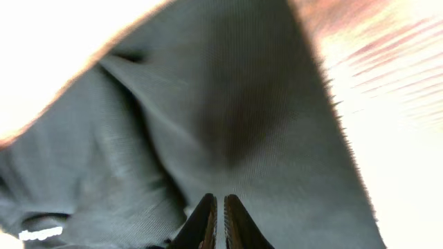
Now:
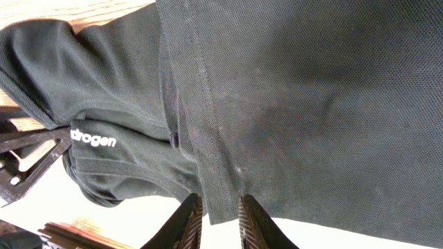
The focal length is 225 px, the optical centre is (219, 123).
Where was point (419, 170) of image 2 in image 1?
[301, 200]
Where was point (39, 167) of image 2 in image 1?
out of view
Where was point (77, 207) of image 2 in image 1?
out of view
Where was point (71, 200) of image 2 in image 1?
out of view
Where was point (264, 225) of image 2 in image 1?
on the gripper
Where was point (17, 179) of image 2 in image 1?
out of view
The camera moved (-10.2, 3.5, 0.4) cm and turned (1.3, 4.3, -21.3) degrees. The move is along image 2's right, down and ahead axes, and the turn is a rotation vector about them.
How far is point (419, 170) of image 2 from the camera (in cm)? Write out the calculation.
Match in image 1: (301, 200)
Lens distortion: small
Corrected for the turn = (301, 200) rotated by (-1.3, -4.3, 21.3) degrees = (250, 225)
Shift in x = 250 − 419 = -169 px
Pixels from centre = 250 − 219 = 31 px
Depth = (focal length × move right − pixels from centre × move ahead) ÷ shift = (225 × (-10.2) − 31 × 0.4) ÷ (-169) = (-2295 − 12.4) ÷ (-169) = -2307.4 ÷ (-169) = 13.7 cm
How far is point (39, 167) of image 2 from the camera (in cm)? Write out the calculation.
Match in image 1: out of view, so can't triangulate
Depth by eye ≈ 21.3 cm
